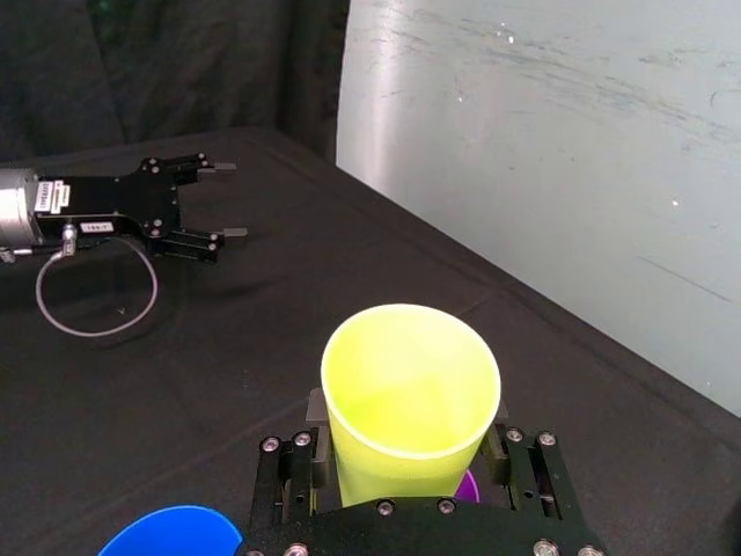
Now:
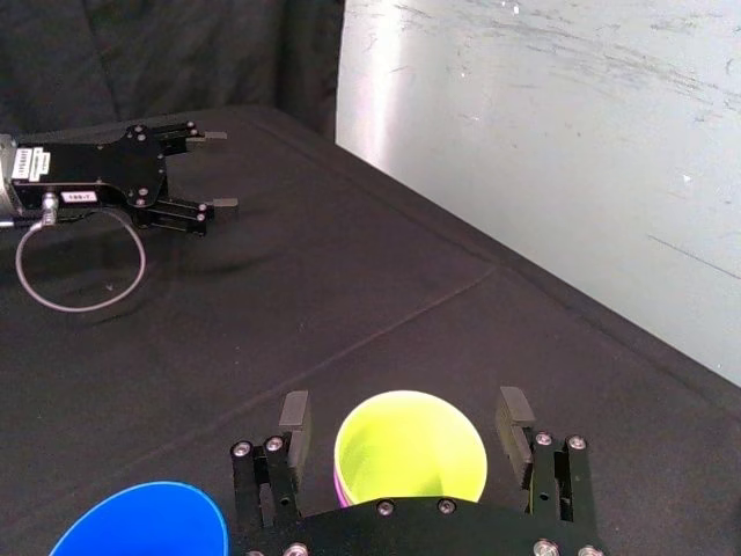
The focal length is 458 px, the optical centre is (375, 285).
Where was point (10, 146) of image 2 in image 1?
[33, 180]
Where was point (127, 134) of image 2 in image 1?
[142, 167]
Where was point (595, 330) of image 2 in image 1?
[588, 353]
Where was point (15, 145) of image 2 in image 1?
[37, 178]
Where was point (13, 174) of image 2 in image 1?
[35, 207]
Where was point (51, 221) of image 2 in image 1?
[71, 252]
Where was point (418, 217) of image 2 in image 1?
[418, 240]
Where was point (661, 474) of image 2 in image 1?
[650, 494]
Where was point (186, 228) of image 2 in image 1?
[198, 257]
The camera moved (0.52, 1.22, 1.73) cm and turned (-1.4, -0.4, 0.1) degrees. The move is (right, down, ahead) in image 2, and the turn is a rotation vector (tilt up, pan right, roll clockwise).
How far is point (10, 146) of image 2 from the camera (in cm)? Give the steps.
Same point in image 1: (33, 180)
Lens distortion: small
Without the rotation = (33, 180) rotated by (1.4, 0.4, -0.1) degrees = (36, 169)
Disparity in x = 36 - 10 = 26 px
Pixels from centre = 36 - 375 = -339 px
Depth = (focal length · move right - pixels from centre · move ahead) / disparity = (458 · 0.52 - (-339) · 1.73) / 26 = (238.16 - (-586.47)) / 26 = 824.63 / 26 = 31.7 cm
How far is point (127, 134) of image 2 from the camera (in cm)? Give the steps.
Same point in image 1: (142, 167)
Lens distortion: small
Without the rotation = (142, 167) rotated by (1.4, 0.4, -0.1) degrees = (144, 156)
Disparity in y = 156 - 134 = 22 px
Pixels from centre = 156 - 285 = -129 px
Depth = (focal length · move down - pixels from centre · move ahead) / disparity = (458 · 1.22 - (-129) · 1.73) / 22 = (558.76 - (-223.17)) / 22 = 781.93 / 22 = 35.5 cm
